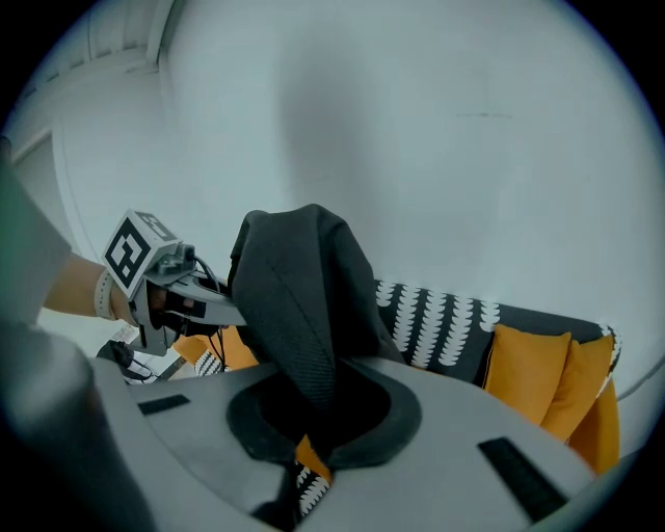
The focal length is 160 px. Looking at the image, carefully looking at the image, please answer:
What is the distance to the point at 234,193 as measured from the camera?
0.595 metres

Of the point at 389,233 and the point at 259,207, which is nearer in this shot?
the point at 389,233

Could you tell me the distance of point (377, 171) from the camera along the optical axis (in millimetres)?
286

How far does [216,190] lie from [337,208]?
2.377 feet

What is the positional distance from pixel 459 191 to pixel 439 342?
1.071 ft

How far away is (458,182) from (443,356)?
0.380 m

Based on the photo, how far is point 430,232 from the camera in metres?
0.291

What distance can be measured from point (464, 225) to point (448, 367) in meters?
0.334

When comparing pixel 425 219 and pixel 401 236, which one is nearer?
pixel 425 219

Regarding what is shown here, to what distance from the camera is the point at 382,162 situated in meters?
0.270

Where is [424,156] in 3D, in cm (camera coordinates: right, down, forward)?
(16.2, -19.5, 22.2)

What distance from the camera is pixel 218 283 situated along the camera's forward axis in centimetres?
20.1

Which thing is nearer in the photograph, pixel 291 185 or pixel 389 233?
pixel 389 233

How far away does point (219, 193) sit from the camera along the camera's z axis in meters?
0.658

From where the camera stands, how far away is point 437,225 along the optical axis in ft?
0.905

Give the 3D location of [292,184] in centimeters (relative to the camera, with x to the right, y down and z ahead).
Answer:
(-11.8, -23.6, 41.6)

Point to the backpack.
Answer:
(301, 291)

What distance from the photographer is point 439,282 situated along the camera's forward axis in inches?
13.08
